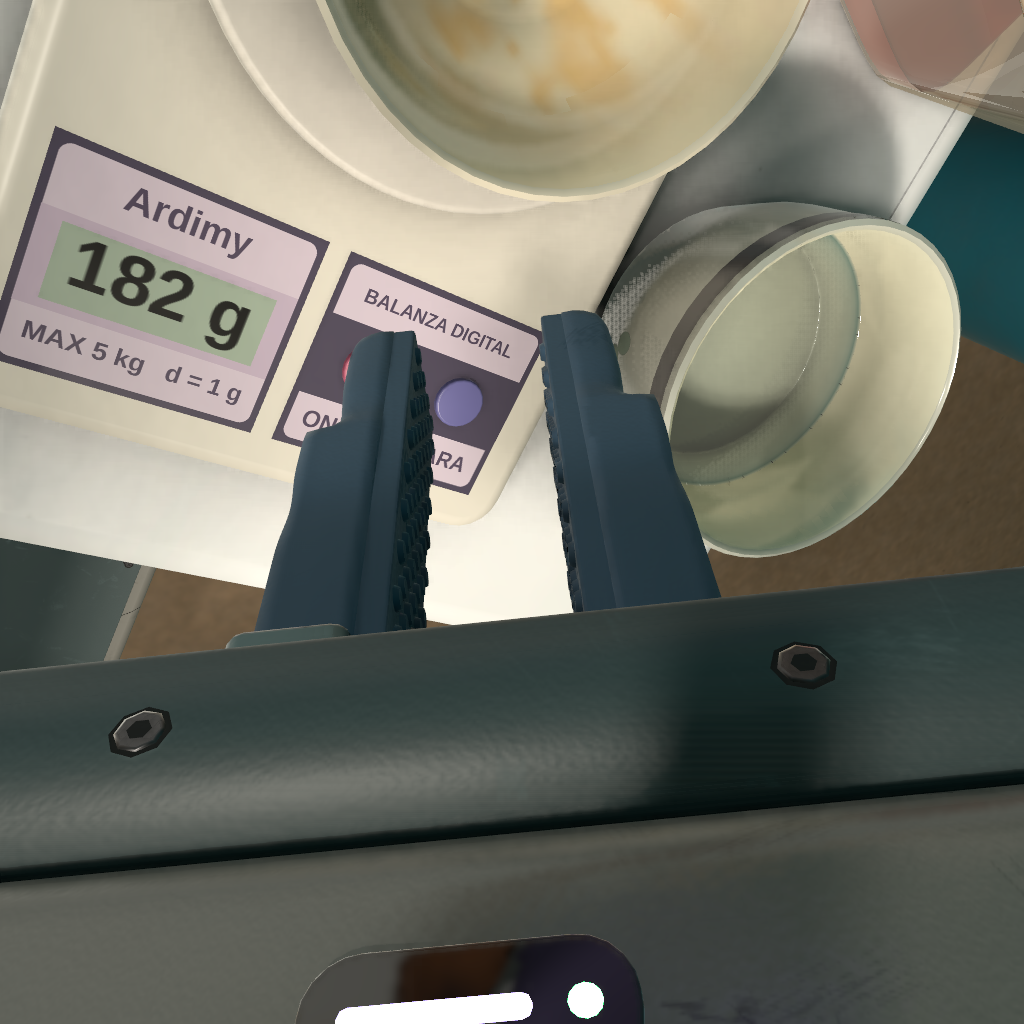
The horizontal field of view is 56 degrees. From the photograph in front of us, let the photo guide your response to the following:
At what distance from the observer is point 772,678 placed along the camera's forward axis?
0.071 m

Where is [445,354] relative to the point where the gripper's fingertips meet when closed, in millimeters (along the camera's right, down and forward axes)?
(-14, -22, 112)

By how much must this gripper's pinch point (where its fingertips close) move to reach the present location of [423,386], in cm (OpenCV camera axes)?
(-1.0, 0.3, -0.6)

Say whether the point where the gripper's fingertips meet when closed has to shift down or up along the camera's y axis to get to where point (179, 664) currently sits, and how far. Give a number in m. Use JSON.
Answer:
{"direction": "down", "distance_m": 0.036}

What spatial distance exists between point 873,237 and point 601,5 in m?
0.118

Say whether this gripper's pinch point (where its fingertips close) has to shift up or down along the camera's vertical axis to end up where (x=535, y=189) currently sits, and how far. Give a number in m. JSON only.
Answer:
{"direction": "up", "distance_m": 0.046}

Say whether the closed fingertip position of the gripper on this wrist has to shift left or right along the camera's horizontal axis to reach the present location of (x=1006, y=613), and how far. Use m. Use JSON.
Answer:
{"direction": "right", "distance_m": 0.043}

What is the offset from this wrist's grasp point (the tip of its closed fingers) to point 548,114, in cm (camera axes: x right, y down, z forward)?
(1.3, -6.8, 5.9)

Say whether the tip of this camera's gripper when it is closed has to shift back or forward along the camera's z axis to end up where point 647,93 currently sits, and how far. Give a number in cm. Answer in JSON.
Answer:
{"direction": "forward", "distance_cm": 6.1}

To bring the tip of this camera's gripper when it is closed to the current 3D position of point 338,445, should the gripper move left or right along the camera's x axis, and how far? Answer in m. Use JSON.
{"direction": "left", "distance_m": 0.018}

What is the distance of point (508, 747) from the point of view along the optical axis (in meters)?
0.068

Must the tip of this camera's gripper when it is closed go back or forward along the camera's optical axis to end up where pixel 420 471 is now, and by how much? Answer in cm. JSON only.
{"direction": "back", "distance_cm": 1.9}

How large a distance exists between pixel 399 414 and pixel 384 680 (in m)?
0.066

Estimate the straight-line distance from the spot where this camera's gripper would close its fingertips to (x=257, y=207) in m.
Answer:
0.105

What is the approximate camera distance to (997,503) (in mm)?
1938

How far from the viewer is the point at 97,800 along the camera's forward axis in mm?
68

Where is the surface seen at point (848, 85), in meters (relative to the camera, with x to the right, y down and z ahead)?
(0.111, -0.141, 0.316)

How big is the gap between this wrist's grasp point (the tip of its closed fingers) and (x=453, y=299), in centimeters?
11.1

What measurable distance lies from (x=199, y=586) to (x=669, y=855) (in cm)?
130.0

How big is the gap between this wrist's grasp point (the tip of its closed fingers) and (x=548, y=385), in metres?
0.022
